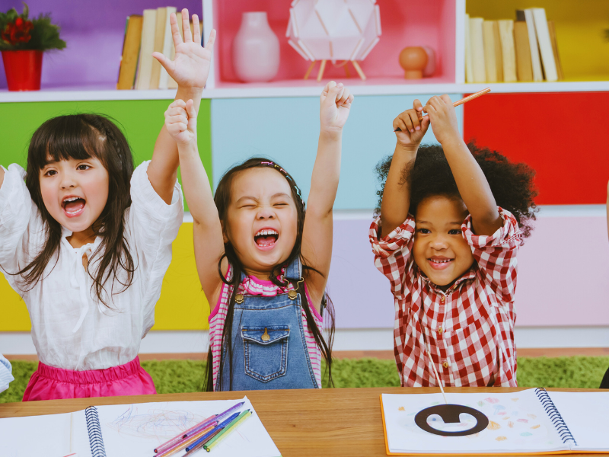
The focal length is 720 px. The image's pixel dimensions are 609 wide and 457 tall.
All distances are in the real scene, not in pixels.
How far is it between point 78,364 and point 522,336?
68.1 inches

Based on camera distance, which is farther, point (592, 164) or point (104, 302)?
point (592, 164)

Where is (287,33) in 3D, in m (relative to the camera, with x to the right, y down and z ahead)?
(-0.06, -0.68, 2.54)

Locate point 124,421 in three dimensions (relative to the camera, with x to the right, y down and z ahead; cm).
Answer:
(-24, 25, 93)

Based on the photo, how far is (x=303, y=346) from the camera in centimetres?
140

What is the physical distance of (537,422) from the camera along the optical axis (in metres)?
0.95

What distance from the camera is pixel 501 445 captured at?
35.1 inches

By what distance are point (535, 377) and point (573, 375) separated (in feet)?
0.42

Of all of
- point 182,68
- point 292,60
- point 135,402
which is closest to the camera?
point 135,402

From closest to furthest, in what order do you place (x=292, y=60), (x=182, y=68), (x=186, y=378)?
1. (x=182, y=68)
2. (x=186, y=378)
3. (x=292, y=60)

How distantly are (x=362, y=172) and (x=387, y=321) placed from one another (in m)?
0.53

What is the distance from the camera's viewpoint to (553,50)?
8.11 feet

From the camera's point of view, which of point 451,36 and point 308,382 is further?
point 451,36

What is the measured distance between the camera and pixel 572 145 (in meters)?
2.44

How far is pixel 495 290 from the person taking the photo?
1422 millimetres

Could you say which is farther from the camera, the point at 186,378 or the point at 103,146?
the point at 186,378

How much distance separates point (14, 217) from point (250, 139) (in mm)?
1147

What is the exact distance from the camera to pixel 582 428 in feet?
3.07

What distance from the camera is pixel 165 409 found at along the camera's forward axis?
3.16ft

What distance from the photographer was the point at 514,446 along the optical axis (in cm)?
89

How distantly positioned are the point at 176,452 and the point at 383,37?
2192mm

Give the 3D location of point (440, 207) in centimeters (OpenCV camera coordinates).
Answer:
(25, -4, 139)

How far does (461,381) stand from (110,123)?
0.84 m
